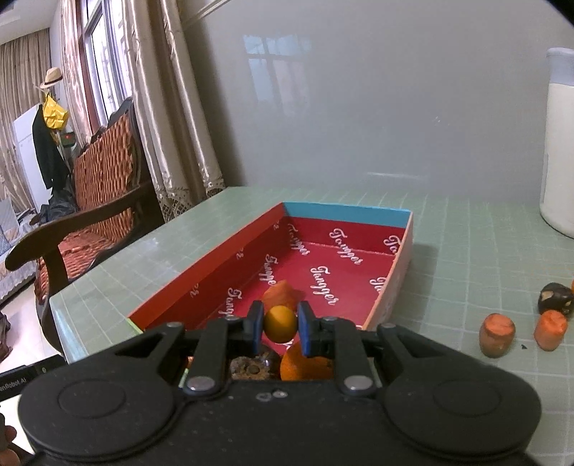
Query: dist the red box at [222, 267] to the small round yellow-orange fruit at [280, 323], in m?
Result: 0.164 meters
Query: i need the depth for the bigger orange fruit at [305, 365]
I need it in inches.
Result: 5.6 inches
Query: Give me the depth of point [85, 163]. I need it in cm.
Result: 133.0 centimeters
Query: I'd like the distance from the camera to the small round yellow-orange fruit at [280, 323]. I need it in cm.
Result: 11.5 centimeters
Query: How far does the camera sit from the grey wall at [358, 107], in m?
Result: 0.443 meters
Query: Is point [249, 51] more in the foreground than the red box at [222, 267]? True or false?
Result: false
